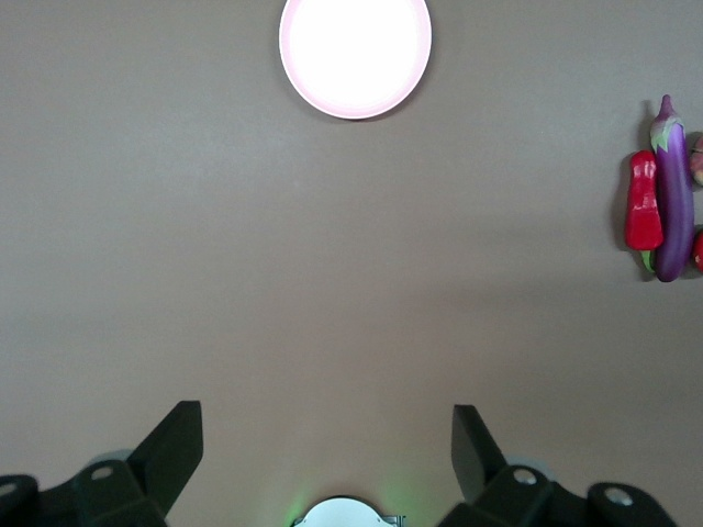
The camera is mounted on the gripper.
For this image, determine the depth of the spot at <419, 339>. Measure in cm.

65.9

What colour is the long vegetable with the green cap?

It is purple.

Camera distance of the pink plate @ <354, 56>? Measure in cm.

57.3

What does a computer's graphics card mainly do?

It produces the images that are shown on the screen.

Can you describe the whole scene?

A mostly empty greyish surface is seen from above, with a bright round dish with a pinkish rim near the top. A few vegetables sit close together at the right edge, some of them cut off by the frame. Black gripper parts reach in from the two bottom corners, with a rounded white object between them.

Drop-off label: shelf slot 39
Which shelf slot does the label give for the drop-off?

The label gives shelf slot 39.

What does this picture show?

It shows a plain greyish surface with a round pale plate at the top, some vegetables at the right edge, and dark gripper parts at the bottom.

Estimate depth: the spot at <542, 110>. Measure in cm.

58.3

Depth comparison between the spot at <41, 378> and the spot at <436, 121>: which is farther?

spot at <41, 378>

